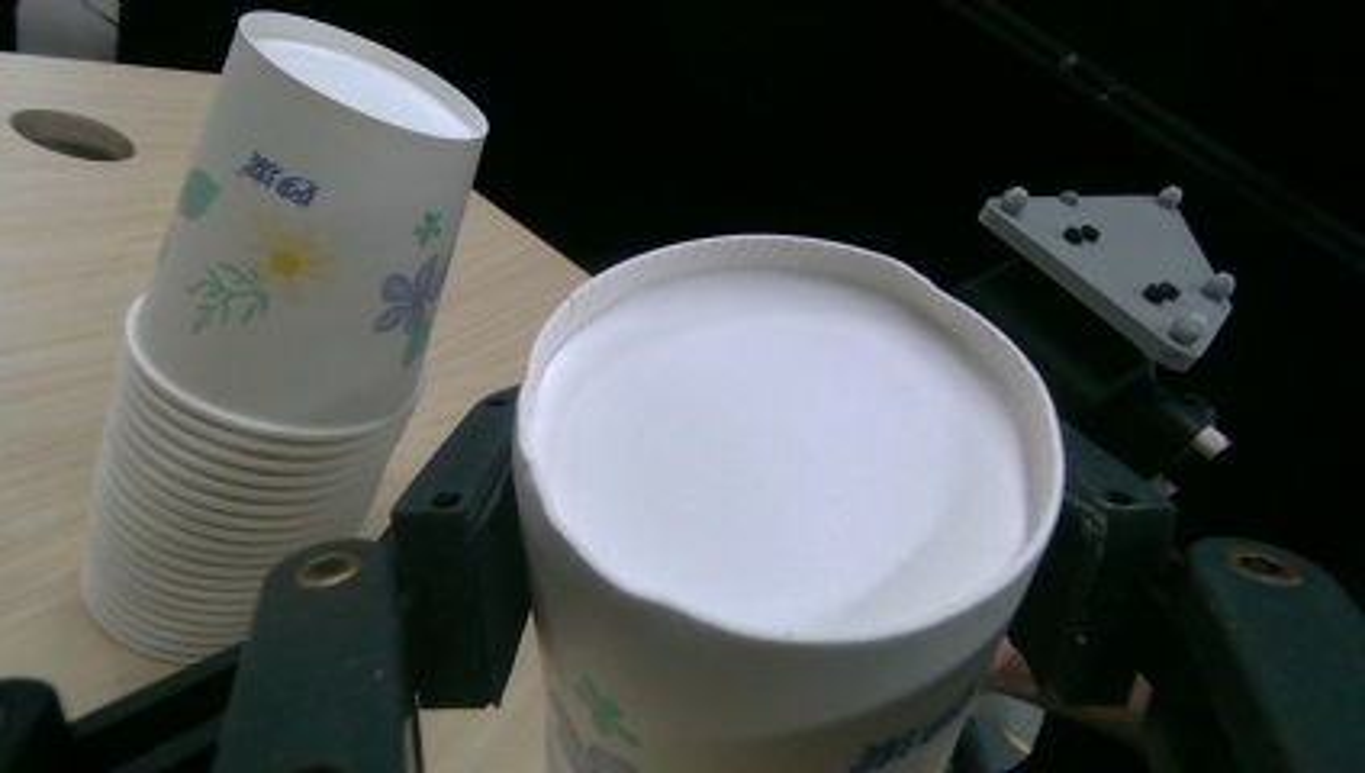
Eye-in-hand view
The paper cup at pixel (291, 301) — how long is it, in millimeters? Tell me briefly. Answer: It's 95mm long.
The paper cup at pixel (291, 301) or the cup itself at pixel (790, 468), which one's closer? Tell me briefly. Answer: The cup itself, it seems.
